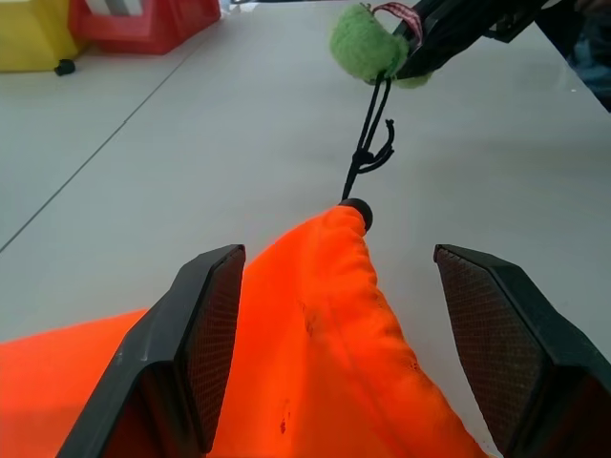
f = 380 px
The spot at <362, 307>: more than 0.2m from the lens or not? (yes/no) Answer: no
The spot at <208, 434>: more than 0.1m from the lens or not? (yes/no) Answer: no
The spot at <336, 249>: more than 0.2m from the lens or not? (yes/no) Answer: no
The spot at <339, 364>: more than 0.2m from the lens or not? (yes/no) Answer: no
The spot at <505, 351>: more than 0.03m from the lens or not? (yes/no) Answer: yes
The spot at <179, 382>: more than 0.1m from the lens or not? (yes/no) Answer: no
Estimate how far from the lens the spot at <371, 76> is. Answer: roughly 0.173m
